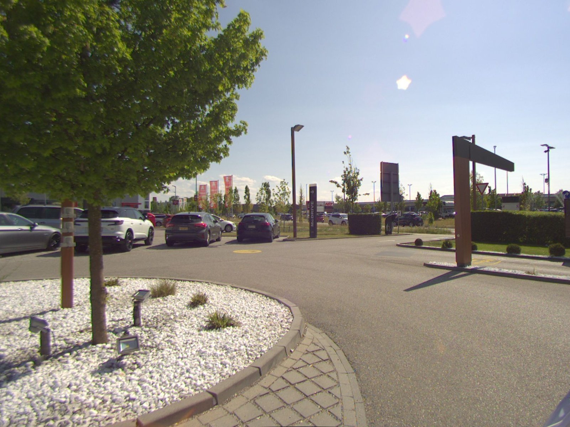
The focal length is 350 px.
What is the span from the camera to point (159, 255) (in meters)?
12.0

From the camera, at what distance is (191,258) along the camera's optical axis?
35.9 feet

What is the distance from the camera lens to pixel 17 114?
8.44 ft

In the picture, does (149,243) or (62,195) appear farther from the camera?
(149,243)

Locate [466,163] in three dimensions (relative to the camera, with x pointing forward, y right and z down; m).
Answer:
(8.98, 4.75, -1.25)

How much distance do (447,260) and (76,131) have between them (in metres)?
10.6

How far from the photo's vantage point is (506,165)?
10801mm

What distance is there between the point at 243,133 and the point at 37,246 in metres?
12.6

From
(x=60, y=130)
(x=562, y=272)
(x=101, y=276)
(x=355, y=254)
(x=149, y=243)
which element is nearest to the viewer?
(x=60, y=130)

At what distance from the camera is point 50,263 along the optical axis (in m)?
10.1

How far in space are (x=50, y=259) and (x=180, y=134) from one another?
987cm

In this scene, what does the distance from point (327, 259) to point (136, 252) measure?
6.93 meters

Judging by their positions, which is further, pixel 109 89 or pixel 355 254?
pixel 355 254

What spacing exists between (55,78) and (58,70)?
0.07 m

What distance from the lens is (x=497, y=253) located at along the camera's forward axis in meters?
12.2

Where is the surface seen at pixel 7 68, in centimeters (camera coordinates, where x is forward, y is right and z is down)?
(232, -175, -89)

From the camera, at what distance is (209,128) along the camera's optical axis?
342 cm

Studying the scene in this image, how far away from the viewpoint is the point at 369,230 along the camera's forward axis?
23.2 metres

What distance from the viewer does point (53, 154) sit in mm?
3095

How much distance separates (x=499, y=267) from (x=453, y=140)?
3.62m

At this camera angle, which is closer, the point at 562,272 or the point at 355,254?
the point at 562,272

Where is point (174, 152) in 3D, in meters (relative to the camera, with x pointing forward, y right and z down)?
(3.38, -1.03, -0.55)

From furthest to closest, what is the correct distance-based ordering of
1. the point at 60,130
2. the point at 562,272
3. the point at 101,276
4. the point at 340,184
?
the point at 340,184
the point at 562,272
the point at 101,276
the point at 60,130
